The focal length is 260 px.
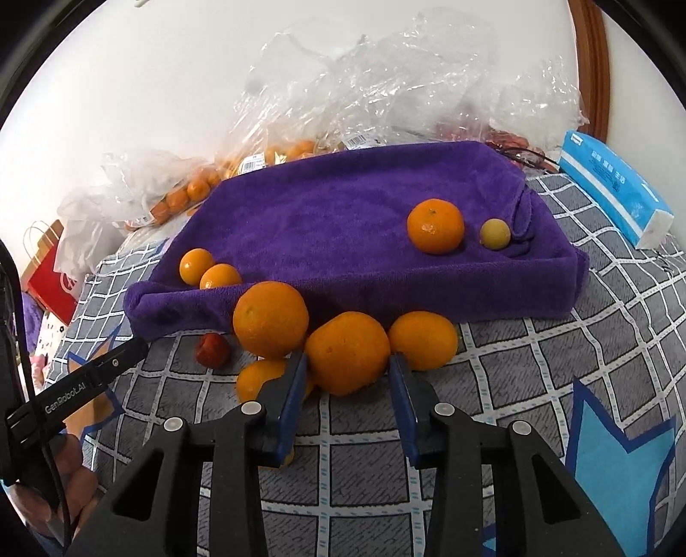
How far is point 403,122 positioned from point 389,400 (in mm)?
300

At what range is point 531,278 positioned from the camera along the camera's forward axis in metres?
0.123

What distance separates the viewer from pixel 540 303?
0.128 m

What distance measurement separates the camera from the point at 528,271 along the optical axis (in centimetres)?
12.2

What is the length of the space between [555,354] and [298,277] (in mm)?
184

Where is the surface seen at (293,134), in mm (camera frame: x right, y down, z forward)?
(-79, -226, 327)

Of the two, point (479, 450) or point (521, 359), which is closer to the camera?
point (479, 450)

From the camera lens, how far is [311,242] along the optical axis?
0.725 ft

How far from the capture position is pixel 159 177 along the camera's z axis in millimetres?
298

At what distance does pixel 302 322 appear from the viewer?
12.8 cm

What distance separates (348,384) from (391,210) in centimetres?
16.7

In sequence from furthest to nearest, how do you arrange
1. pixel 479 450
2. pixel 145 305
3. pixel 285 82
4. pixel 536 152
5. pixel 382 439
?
1. pixel 285 82
2. pixel 536 152
3. pixel 145 305
4. pixel 382 439
5. pixel 479 450

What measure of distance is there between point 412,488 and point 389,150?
0.994 feet

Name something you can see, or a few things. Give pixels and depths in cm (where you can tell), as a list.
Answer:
- small yellow fruit (495, 234): 16.5 cm
- small red fruit (212, 349): 14.9 cm
- blue tissue pack (613, 189)
- mandarin (435, 225): 16.6 cm
- purple towel (343, 223): 23.0 cm

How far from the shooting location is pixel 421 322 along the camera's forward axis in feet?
0.411

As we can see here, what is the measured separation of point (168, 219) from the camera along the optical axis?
0.359m

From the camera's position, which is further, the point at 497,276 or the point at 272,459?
the point at 497,276

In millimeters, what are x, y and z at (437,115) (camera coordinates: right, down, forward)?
(107, -209, 249)
